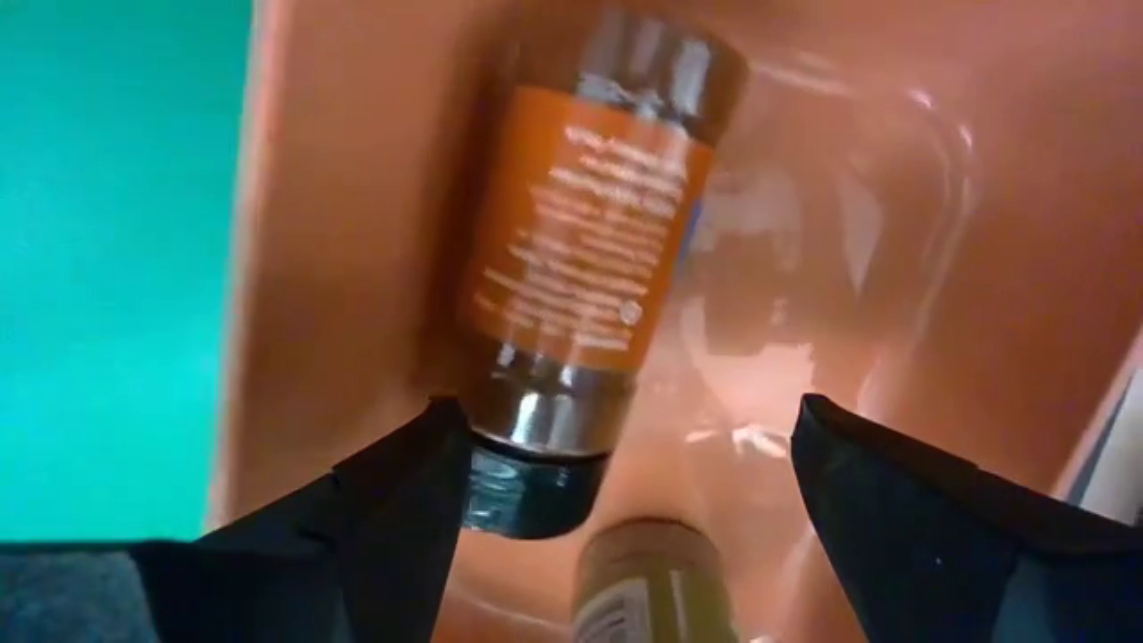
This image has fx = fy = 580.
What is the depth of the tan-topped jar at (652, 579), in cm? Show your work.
Real span: about 4.0 cm
Edges: (575, 579), (724, 579)
Apparent span = 724 - 575 = 149 px
Distance = focal length * real span / apparent span = 580 * 4.0 / 149 = 15.6 cm
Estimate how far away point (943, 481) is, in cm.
7.0
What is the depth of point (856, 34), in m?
0.126
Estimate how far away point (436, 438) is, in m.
0.086
